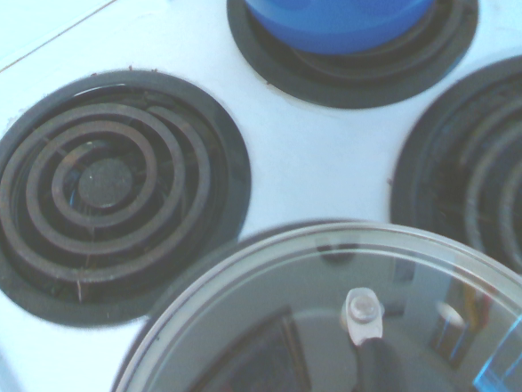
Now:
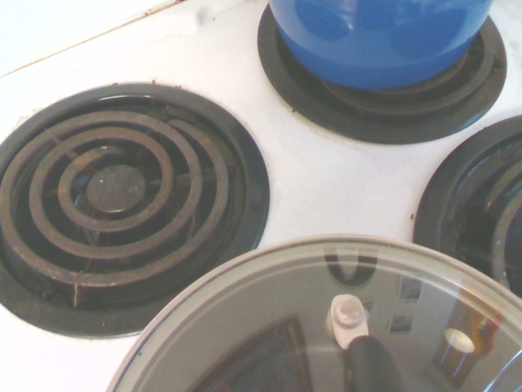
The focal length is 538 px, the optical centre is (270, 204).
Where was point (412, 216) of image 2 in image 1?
[389, 181]
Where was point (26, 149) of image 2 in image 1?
[17, 153]
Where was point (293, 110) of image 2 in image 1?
[268, 83]
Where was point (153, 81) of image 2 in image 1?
[130, 67]
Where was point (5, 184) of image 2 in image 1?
[3, 190]
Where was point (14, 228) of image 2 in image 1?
[16, 232]
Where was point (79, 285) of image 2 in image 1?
[81, 282]
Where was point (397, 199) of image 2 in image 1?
[374, 163]
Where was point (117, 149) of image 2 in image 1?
[102, 143]
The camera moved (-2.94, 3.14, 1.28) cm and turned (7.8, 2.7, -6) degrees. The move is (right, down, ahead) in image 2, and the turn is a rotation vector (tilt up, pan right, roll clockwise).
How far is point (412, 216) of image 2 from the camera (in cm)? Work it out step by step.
In image 1: (389, 181)
Lens distortion: small
Without the rotation = (389, 181) rotated by (-7.8, -2.7, 6) degrees = (361, 265)
Shift in x = 361 − 412 = -51 px
Pixels from centre = 361 − 270 = 91 px
Depth = (focal length × move right − pixels from centre × move ahead) / shift = (538 × (-2.94) − 91 × 1.28) / (-51) = (-1581.72 − 116.48) / (-51) = -1698.2 / (-51) = 33.3 cm
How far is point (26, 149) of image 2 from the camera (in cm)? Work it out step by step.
In image 1: (17, 153)
Lens distortion: small
Without the rotation = (17, 153) rotated by (-7.8, -2.7, 6) degrees = (-10, 198)
Shift in y = 198 − 149 = 49 px
Pixels from centre = 198 − 204 = -6 px
Depth = (focal length × move down − pixels from centre × move ahead) / shift = (538 × 3.14 − (-6) × 1.28) / 49 = (1689.32 − (-7.68)) / 49 = 1697 / 49 = 34.6 cm
